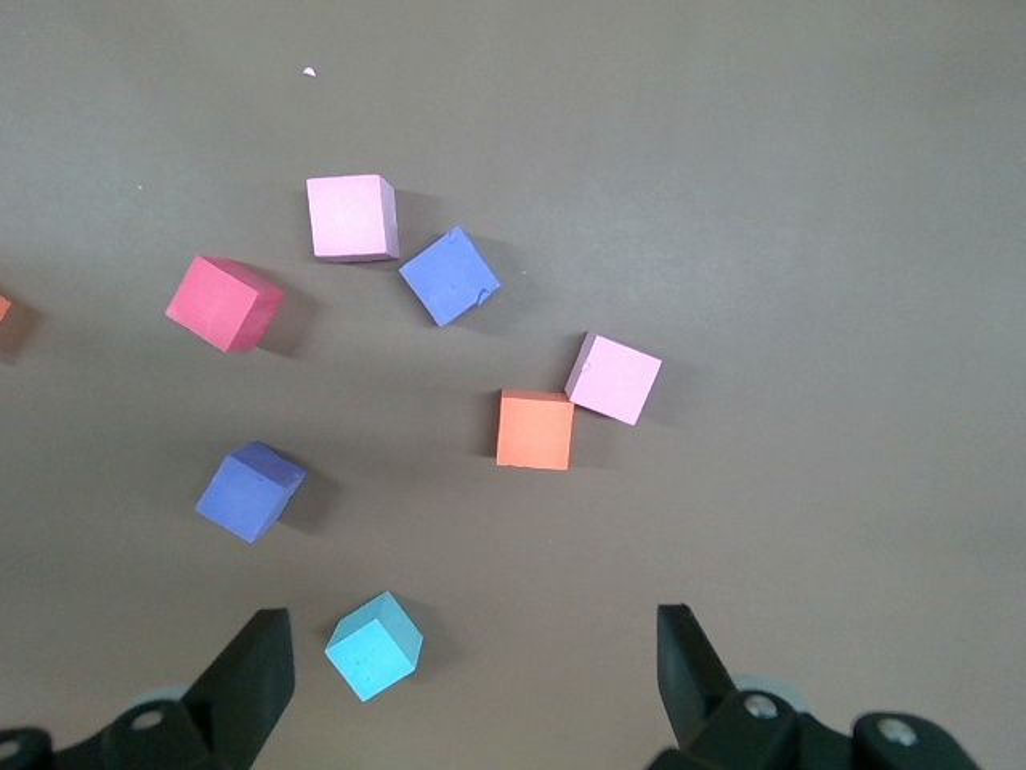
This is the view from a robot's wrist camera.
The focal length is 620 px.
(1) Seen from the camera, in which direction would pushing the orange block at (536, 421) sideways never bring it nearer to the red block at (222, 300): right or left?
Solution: right
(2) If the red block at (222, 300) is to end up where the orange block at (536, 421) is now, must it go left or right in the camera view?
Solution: right
